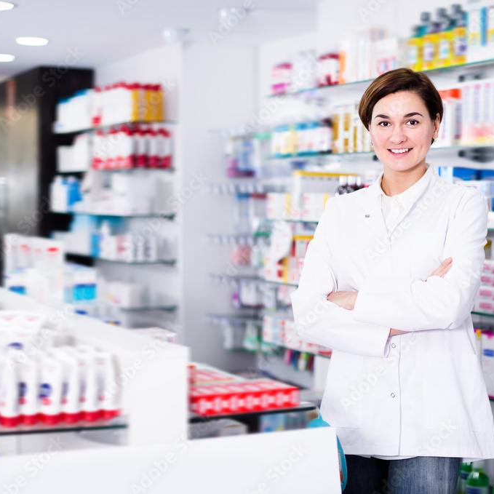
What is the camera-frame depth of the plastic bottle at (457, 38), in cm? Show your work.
Edges: (458, 4), (459, 64)
True span across the line of sight ≈ 29.6 cm
Span in pixels = √((459 − 458)² + (64 − 4)²) = 60 px
Focal length ≈ 790 px
Depth = focal length × true span / span in pixels = 790 × 29.6 / 60 = 389.7 cm
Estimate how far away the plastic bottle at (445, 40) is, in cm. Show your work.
Edges: (444, 7), (444, 66)
True span across the line of sight ≈ 29.6 cm
Span in pixels = 66 − 7 = 59 px
Depth = focal length × true span / span in pixels = 790 × 29.6 / 59 = 396.3 cm
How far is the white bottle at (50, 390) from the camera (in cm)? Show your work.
Edges: (52, 357), (49, 424)
True span across the line of sight ≈ 16.5 cm
Span in pixels = √((52 − 49)² + (424 − 357)²) = 67 px
Depth = focal length × true span / span in pixels = 790 × 16.5 / 67 = 194.6 cm
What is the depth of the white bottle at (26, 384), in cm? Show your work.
Edges: (26, 353), (30, 425)
True span across the line of sight ≈ 17.6 cm
Span in pixels = √((30 − 26)² + (425 − 353)²) = 72 px
Depth = focal length × true span / span in pixels = 790 × 17.6 / 72 = 193.1 cm
